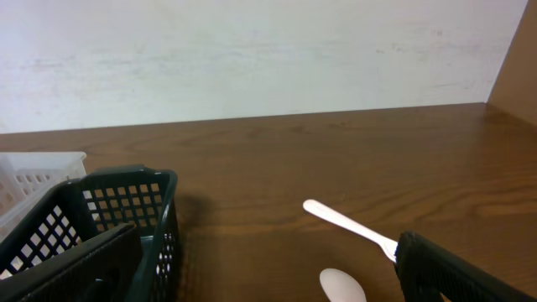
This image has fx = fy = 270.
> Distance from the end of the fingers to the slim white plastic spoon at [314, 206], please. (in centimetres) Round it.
27
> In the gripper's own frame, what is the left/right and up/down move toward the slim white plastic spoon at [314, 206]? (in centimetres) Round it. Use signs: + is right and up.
6, -14
